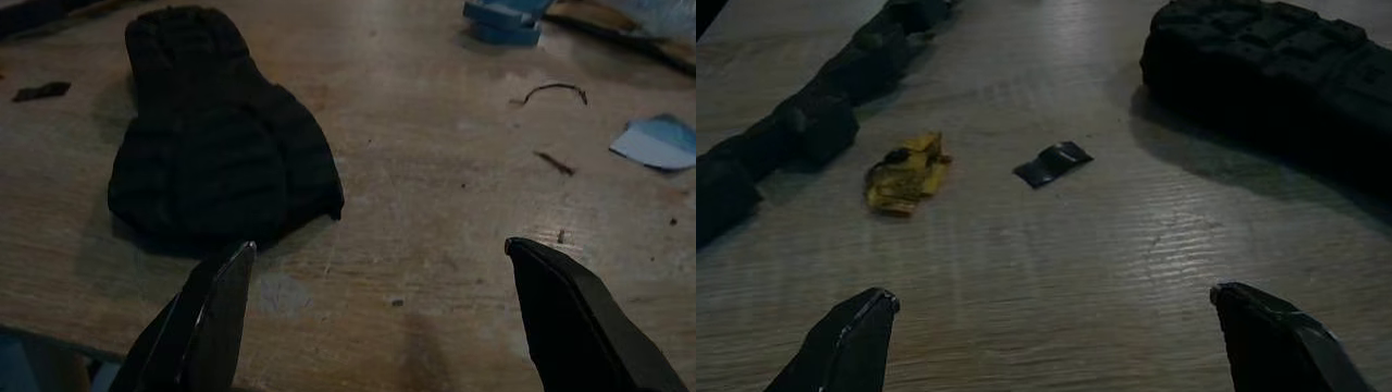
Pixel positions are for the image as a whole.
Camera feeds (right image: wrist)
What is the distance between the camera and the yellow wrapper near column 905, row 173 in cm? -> 24.8cm.
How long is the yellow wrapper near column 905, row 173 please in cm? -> 4.5cm.
